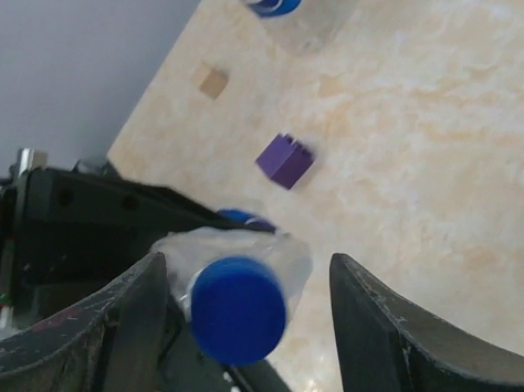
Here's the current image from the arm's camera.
To grasp the purple cube, what opening width is needed? Round it. -> ~4 cm
